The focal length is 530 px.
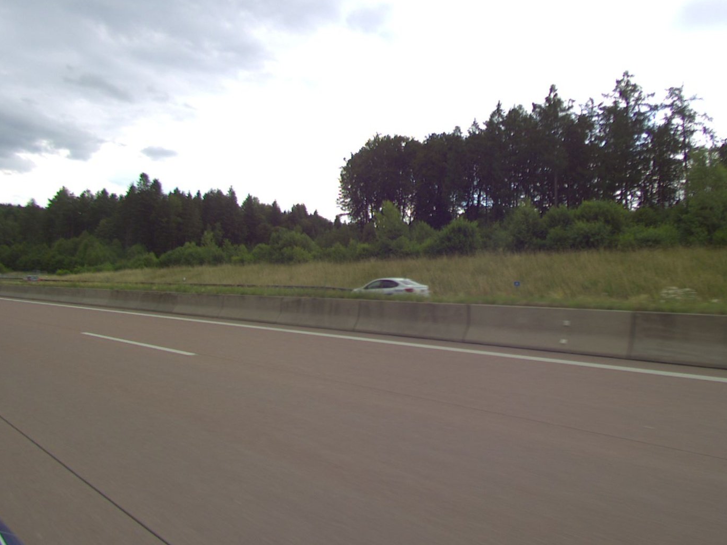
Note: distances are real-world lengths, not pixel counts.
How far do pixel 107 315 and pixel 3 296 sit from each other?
2407cm

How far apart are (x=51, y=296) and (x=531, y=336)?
3158cm

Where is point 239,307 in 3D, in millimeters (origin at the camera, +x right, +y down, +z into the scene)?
(-4129, 1127, 18108)

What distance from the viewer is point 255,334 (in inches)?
547

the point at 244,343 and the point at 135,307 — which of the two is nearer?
the point at 244,343

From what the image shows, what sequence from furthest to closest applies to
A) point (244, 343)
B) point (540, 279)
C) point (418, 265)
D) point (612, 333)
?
1. point (418, 265)
2. point (540, 279)
3. point (244, 343)
4. point (612, 333)

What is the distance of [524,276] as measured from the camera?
36.1 m

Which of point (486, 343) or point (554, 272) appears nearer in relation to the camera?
point (486, 343)

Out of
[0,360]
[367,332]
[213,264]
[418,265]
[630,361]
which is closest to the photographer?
[630,361]

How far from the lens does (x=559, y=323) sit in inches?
385

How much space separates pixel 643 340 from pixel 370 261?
46.3 metres

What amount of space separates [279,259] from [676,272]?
46.3 meters

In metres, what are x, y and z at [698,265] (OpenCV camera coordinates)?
(19.93, -0.41, 29.61)

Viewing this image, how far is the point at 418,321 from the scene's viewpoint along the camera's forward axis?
1230cm

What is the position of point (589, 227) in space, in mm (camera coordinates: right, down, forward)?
(17869, -3451, 40158)

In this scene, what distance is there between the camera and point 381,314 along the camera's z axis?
43.5ft

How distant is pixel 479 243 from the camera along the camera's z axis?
156 feet

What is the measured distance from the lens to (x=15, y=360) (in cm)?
1035

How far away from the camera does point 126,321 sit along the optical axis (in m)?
19.2

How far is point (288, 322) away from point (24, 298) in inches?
1149

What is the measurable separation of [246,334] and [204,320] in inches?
236

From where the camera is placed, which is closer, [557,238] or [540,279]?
[540,279]

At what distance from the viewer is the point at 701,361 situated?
7822mm
